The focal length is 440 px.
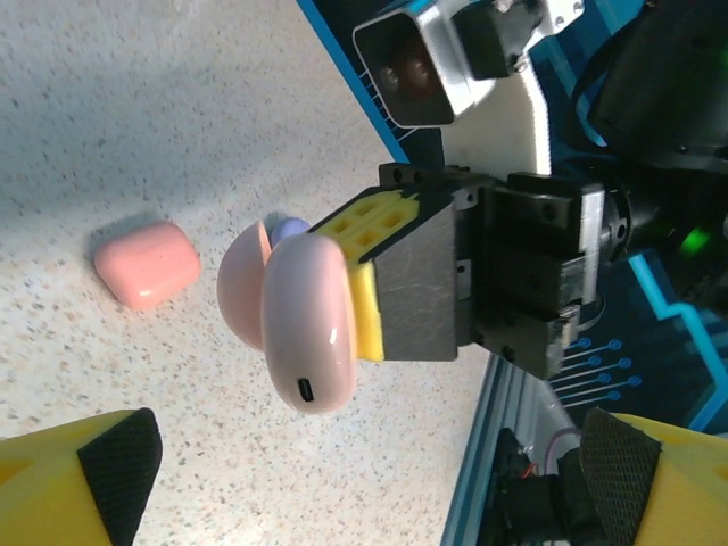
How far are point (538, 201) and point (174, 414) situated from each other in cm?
22.8

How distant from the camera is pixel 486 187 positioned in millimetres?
153

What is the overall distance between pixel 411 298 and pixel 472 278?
31 mm

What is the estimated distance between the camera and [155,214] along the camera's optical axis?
0.299 metres

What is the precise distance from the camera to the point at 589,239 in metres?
0.141

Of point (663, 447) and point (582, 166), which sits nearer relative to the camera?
point (663, 447)

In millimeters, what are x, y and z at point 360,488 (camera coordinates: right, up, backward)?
(-3, -169, -345)

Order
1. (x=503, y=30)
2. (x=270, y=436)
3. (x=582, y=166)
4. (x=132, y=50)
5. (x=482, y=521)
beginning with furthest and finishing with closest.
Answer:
1. (x=482, y=521)
2. (x=132, y=50)
3. (x=270, y=436)
4. (x=582, y=166)
5. (x=503, y=30)

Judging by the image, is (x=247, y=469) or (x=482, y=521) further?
(x=482, y=521)

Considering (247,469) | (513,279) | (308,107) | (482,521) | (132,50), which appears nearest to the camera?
(513,279)

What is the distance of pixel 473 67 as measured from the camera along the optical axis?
0.143m

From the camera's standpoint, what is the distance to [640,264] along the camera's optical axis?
0.618 m

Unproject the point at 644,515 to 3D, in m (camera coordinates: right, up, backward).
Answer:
(0.047, -0.041, -0.073)

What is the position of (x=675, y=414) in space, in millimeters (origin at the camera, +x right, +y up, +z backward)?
(493, -225, -693)

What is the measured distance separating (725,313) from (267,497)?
0.899 feet

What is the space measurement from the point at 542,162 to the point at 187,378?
23.2cm

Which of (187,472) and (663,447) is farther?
(187,472)

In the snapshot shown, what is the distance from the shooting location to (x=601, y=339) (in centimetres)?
68.9

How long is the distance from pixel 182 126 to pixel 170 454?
242 mm

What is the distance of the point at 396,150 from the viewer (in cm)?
67.4

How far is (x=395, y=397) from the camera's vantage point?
42.2 centimetres

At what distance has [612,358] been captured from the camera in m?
0.695

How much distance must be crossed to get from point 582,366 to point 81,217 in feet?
2.373
